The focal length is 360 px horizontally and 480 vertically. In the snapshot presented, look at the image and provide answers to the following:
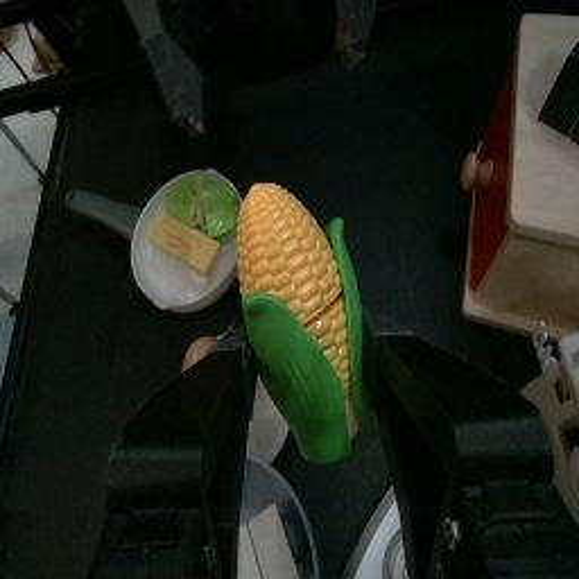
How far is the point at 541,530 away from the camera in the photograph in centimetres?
6.6

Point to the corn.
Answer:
[306,283]

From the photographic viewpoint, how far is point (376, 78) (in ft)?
1.757

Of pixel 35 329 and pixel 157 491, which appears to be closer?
pixel 157 491

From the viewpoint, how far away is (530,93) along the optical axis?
0.993ft

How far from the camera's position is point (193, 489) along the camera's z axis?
0.070 meters

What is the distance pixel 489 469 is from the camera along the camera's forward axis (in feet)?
0.232

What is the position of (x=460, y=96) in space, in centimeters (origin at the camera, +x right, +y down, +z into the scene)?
(24.0, -20.5, 49.5)

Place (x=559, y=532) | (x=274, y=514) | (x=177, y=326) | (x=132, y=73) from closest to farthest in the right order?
(x=559, y=532) < (x=274, y=514) < (x=177, y=326) < (x=132, y=73)

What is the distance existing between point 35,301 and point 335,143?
456mm

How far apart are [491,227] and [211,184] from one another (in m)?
0.331

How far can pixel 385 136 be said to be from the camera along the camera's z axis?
0.490 metres

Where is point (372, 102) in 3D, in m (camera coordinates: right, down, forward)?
(0.122, -0.206, 0.518)

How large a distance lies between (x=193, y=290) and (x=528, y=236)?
35.1cm

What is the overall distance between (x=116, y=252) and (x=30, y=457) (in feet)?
0.712

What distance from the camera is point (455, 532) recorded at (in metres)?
0.075

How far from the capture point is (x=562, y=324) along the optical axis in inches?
13.65
